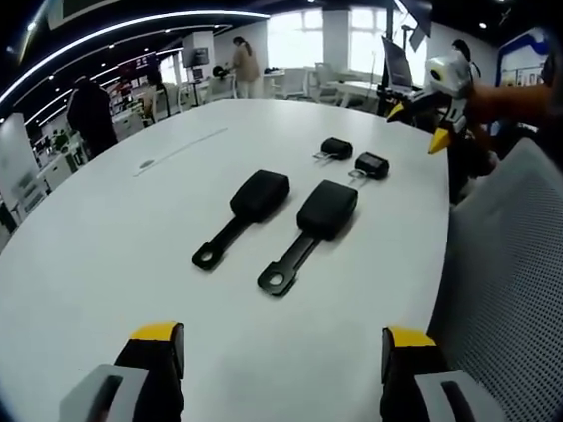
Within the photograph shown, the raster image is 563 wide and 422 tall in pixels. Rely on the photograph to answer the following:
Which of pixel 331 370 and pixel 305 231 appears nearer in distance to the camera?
pixel 331 370

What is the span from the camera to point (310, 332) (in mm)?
150

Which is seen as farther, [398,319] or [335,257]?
[335,257]

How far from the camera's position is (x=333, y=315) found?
160 mm

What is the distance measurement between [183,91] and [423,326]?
3744 millimetres

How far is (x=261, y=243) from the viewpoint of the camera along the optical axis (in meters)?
0.224

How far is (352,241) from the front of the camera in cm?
22.1

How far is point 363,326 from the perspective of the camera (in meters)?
0.149

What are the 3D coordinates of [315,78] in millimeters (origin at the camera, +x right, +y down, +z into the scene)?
(561, -2209, 2993)

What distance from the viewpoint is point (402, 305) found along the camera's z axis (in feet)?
0.518

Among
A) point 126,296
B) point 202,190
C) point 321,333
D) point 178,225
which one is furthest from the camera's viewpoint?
point 202,190

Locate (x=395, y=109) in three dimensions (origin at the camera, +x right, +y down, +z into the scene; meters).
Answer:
(0.206, -0.190, 0.316)

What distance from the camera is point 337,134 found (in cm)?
46.6

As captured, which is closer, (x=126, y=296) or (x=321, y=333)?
(x=321, y=333)

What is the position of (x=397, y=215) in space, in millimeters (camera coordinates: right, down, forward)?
(152, 4, 249)

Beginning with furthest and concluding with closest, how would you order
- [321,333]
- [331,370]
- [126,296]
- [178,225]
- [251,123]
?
[251,123] → [178,225] → [126,296] → [321,333] → [331,370]

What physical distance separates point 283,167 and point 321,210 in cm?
14.7

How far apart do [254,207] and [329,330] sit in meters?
0.154

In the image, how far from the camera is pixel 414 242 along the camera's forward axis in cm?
21.3

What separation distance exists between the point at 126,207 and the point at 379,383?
0.412 meters

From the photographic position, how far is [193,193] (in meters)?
0.304

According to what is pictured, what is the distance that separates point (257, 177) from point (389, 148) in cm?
32.1

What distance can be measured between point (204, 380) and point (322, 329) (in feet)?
0.349
